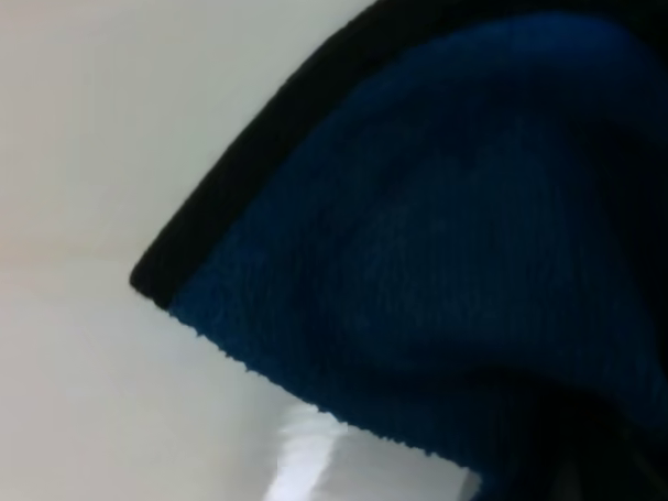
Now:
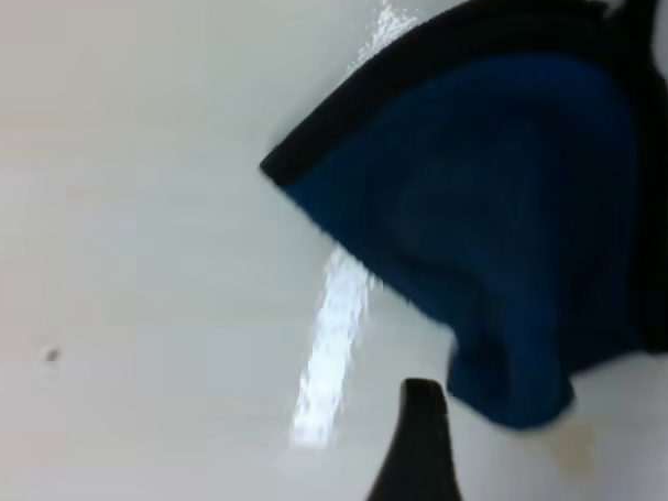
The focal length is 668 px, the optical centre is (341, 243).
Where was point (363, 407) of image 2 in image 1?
out of view
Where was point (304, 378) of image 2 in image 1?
out of view
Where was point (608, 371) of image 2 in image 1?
out of view
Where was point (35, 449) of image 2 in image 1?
out of view
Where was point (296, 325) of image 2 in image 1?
out of view
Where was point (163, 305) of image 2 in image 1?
out of view
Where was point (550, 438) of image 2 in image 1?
out of view
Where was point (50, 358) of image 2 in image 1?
out of view
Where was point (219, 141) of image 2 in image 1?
out of view
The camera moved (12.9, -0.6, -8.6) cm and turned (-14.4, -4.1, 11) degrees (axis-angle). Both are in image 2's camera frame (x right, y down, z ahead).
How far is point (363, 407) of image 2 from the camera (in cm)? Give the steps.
Match in image 1: out of view, so can't triangulate
Depth ≈ 24.2 cm
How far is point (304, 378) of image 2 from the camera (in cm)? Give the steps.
Match in image 1: out of view, so can't triangulate
Depth ≈ 24.0 cm
